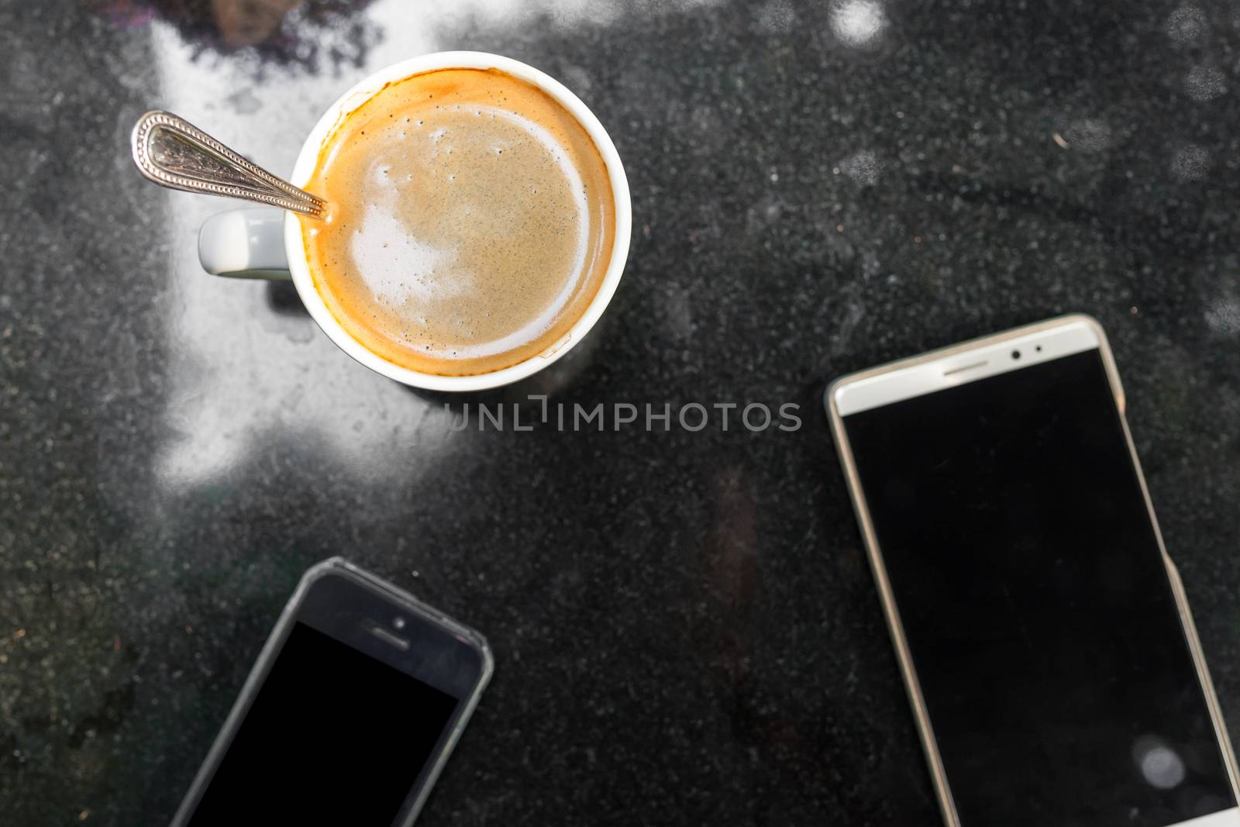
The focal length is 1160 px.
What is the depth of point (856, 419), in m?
0.365
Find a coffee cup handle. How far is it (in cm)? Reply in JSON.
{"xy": [245, 244], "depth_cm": 31.1}
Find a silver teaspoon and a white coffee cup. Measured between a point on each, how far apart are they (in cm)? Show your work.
Silver teaspoon: pixel (210, 167), depth ≈ 28.5 cm
White coffee cup: pixel (288, 249), depth ≈ 30.7 cm
Offset across the image ≈ 2.2 cm
Depth offset = 30.7 - 28.5 = 2.2 cm
Distance = √(offset across the image² + depth offset²) = √(2.2² + 2.2²) = 3.1 cm
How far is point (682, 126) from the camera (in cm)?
37.0
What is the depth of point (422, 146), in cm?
32.4
